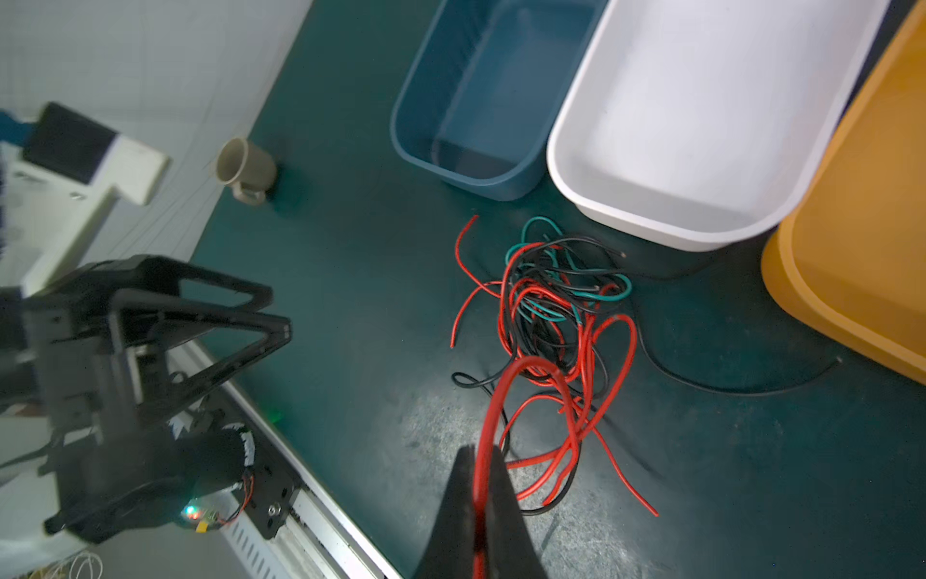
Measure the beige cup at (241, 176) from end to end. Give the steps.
Actual size ≈ 6.9 cm
Edges: (233, 195), (257, 146)
Apparent size = sqrt((257 - 233)^2 + (195 - 146)^2) = 55 px
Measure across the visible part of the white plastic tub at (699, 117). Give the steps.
Actual size ≈ 16.7 cm
Edges: (589, 44), (825, 146)
Apparent size = sqrt((825 - 589)^2 + (146 - 44)^2) = 257 px
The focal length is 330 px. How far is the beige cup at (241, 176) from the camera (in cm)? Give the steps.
Distance from the camera = focal length * actual size / apparent size = 330 * 6.9 / 55 = 41.4 cm
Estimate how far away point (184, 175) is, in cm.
51.0
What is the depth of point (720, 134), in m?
0.269
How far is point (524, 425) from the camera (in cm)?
28.9
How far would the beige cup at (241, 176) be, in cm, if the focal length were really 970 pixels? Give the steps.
Distance from the camera = focal length * actual size / apparent size = 970 * 6.9 / 55 = 121.7 cm
